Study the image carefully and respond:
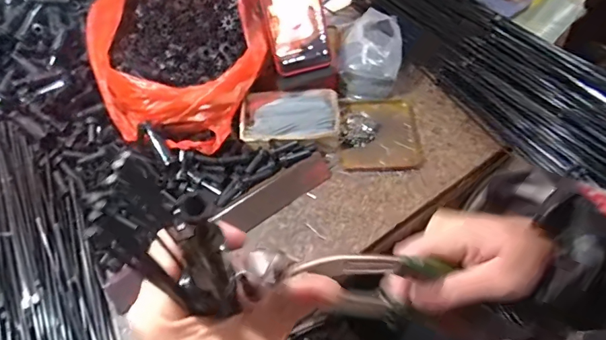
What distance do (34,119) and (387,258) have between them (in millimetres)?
516

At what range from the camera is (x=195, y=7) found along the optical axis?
628 millimetres

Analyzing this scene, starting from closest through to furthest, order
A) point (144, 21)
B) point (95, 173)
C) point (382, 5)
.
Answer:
1. point (95, 173)
2. point (144, 21)
3. point (382, 5)

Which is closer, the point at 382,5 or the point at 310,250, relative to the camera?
the point at 310,250

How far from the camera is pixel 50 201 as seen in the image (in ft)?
1.706

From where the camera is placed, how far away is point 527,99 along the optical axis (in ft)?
1.915

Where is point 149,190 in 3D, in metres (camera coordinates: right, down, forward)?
(-0.185, 0.025, 0.539)

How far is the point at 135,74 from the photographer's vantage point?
0.554 metres

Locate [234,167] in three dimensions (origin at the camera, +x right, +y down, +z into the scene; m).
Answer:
(-0.088, -0.003, 0.573)

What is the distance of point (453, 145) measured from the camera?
0.583 metres

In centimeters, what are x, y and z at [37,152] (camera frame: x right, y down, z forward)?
(-32.7, -2.2, 55.0)

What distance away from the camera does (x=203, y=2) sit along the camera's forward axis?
0.641 m

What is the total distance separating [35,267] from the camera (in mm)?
470

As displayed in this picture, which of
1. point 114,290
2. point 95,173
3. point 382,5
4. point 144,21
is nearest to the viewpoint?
point 114,290

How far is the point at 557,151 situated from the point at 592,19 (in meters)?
1.041

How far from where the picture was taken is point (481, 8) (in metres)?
0.712

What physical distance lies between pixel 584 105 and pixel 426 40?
0.753 ft

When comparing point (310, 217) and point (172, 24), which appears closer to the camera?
point (310, 217)

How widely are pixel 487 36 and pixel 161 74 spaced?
46.6cm

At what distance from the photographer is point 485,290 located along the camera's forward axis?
0.271 m

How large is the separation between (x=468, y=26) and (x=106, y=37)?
515 millimetres

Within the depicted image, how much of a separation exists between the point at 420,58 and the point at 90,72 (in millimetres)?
464

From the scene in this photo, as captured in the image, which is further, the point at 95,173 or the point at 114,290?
the point at 95,173
